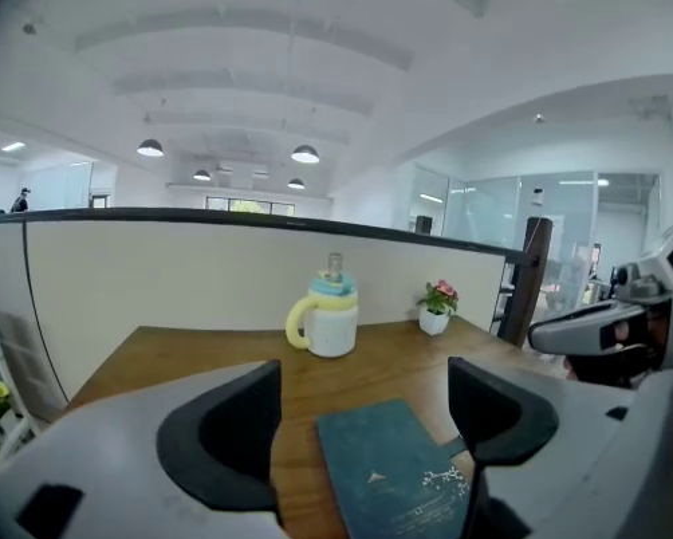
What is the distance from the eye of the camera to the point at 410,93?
2244 millimetres

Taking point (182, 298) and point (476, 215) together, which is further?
point (476, 215)

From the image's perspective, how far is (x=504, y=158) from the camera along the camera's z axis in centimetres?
247.7

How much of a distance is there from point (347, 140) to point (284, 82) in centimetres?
208.3

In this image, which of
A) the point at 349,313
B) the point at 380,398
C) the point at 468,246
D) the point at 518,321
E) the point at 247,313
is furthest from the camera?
the point at 518,321

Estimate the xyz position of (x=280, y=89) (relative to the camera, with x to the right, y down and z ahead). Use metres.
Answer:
(-1.125, -3.250, 2.927)

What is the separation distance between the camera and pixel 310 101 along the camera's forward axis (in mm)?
3239

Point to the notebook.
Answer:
(396,482)

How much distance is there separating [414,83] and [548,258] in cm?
324.0

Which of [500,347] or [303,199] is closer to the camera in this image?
[500,347]

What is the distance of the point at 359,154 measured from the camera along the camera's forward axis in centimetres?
396.5

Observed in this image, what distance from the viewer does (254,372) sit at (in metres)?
0.093

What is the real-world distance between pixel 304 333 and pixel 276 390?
1.113ft

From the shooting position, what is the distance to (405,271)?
22.82 inches

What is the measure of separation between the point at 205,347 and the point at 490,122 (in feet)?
7.807

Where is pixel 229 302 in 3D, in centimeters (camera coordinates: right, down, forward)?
(-25.9, 7.9, 46.9)

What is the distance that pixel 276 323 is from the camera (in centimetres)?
50.9

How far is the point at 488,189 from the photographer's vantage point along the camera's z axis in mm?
2980
